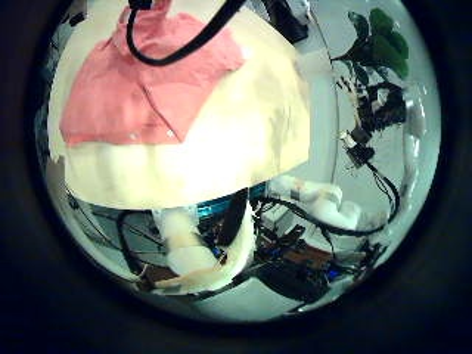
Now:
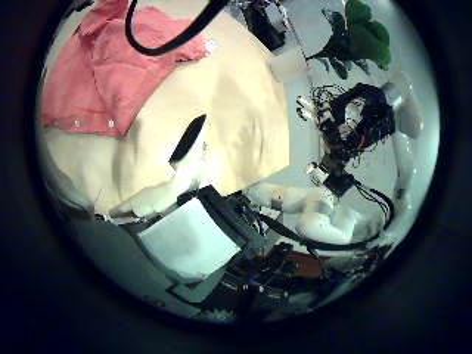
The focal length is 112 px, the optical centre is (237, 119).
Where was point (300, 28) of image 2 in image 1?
[323, 23]
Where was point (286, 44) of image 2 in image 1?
[310, 38]
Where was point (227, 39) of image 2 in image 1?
[259, 42]
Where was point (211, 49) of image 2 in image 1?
[247, 55]
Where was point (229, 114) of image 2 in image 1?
[262, 116]
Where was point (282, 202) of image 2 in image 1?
[300, 193]
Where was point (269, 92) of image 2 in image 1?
[295, 92]
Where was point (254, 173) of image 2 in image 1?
[278, 166]
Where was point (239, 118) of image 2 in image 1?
[270, 119]
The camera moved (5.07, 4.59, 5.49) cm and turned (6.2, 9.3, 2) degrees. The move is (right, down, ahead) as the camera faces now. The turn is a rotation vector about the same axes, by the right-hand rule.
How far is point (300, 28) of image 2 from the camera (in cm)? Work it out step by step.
Same point in image 1: (323, 23)
Lens distortion: too large to triangulate
Estimated depth ≈ 104.7 cm
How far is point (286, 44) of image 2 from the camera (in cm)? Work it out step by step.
Same point in image 1: (310, 38)
Lens distortion: too large to triangulate
Estimated depth ≈ 116.5 cm
